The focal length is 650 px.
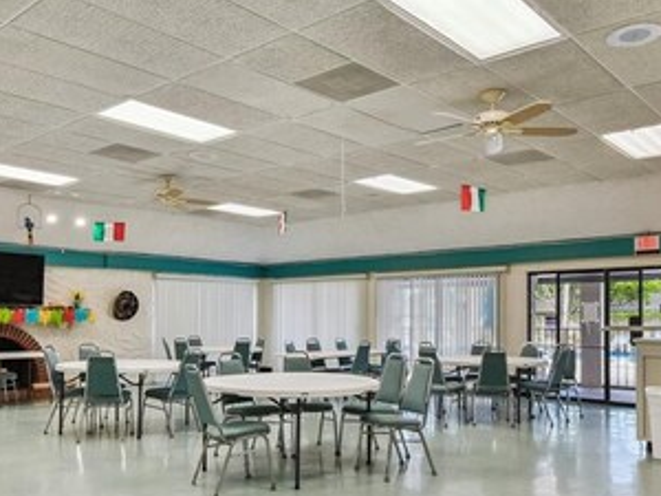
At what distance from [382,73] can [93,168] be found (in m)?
4.85

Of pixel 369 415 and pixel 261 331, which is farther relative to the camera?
pixel 261 331

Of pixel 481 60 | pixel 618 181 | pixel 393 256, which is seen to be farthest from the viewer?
pixel 393 256

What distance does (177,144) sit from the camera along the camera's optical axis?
24.9 ft

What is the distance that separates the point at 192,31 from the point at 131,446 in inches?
156

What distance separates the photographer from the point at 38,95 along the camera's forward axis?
5987 millimetres

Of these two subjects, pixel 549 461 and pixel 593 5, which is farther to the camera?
pixel 549 461

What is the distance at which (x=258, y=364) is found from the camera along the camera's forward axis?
10.6 meters

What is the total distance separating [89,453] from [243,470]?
1.67m

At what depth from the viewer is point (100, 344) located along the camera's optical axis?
11224mm

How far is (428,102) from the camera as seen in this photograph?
20.4 ft

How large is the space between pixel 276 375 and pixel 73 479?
6.57ft

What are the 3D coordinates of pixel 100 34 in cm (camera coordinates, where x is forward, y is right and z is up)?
(476, -166, 151)

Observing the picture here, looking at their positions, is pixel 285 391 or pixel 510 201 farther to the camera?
pixel 510 201

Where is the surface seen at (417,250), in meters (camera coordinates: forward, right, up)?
(11.88, 1.57, -0.08)

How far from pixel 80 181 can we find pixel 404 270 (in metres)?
5.79

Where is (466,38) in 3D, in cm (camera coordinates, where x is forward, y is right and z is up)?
(496, 99, 152)

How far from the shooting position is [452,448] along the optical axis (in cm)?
619

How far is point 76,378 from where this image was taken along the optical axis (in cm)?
802

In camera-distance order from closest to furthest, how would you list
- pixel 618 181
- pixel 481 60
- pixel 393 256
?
pixel 481 60, pixel 618 181, pixel 393 256

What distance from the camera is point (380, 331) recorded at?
12.4 metres

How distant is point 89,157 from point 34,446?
3679mm

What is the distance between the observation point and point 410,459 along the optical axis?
572 centimetres
